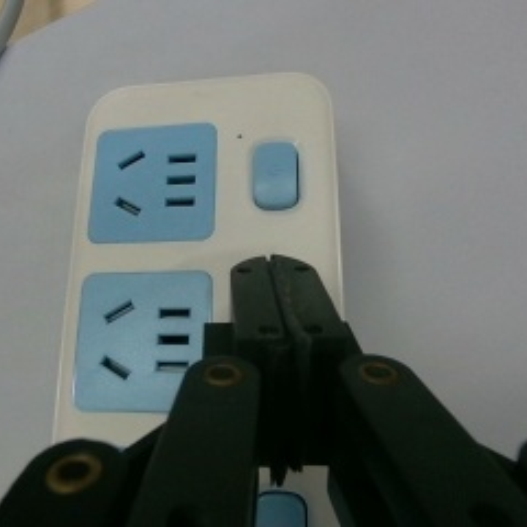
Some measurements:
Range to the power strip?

12.5 cm

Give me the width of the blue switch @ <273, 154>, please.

1.1 cm

